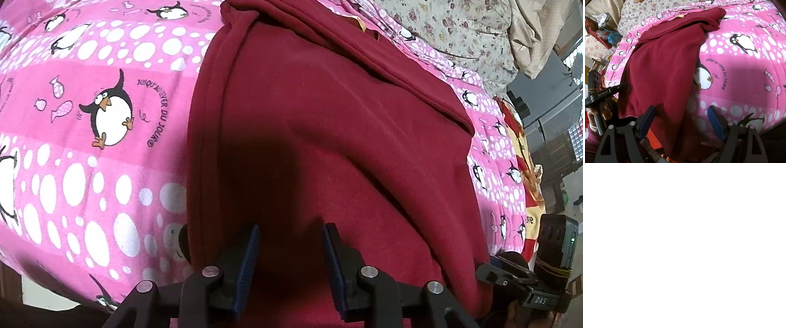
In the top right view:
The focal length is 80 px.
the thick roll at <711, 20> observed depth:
13.3 centimetres
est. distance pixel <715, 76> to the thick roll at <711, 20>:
12.4 centimetres
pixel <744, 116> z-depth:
8.4 centimetres
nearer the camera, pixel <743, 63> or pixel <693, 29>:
pixel <743, 63>
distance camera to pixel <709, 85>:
11.9 centimetres
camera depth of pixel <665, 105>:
12.2 centimetres
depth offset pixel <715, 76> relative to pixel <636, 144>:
7.9 centimetres
